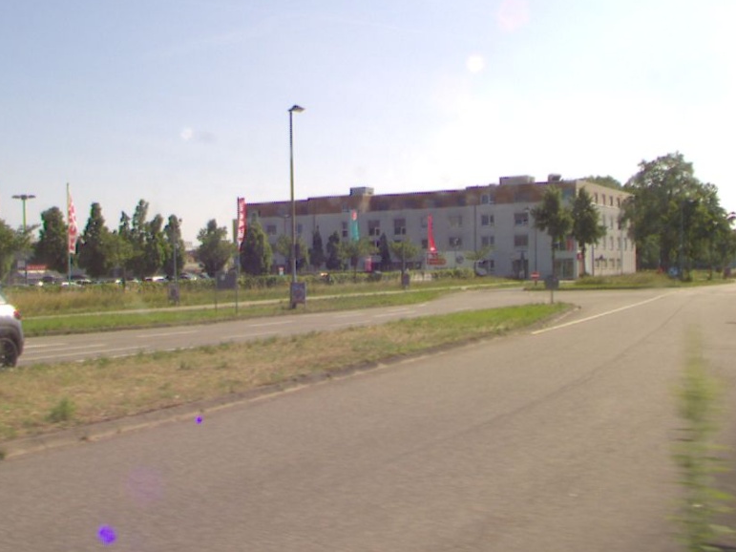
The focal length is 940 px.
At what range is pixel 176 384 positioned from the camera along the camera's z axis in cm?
1285

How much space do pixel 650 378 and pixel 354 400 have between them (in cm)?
537

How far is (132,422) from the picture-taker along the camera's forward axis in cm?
965

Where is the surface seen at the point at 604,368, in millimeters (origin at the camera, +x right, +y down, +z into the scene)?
(3988, 1520, 16363)

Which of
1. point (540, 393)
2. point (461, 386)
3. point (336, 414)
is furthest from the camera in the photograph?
point (461, 386)

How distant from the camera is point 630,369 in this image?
1637 centimetres

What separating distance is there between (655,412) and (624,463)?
3.34 metres

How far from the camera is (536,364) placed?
17020mm

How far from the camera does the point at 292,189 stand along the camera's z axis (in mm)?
41365

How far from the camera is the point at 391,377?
14648 millimetres

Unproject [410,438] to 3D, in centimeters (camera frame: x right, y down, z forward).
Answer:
(40, 154, 925)

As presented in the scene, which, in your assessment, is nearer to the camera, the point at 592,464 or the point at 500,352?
the point at 592,464

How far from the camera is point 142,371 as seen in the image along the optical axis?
14.3 m

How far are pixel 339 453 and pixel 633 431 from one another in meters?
3.27

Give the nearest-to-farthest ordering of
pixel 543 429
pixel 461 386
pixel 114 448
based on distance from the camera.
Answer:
pixel 114 448 → pixel 543 429 → pixel 461 386

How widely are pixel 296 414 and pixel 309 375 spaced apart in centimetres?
285

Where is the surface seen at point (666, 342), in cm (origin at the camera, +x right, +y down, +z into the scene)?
(698, 151, 2284)

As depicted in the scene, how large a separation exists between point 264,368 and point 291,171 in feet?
89.2

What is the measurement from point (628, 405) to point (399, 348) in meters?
7.45

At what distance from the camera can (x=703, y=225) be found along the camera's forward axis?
75624 mm

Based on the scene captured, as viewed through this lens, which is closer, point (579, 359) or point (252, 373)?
point (252, 373)

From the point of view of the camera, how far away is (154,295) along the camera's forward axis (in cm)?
5309
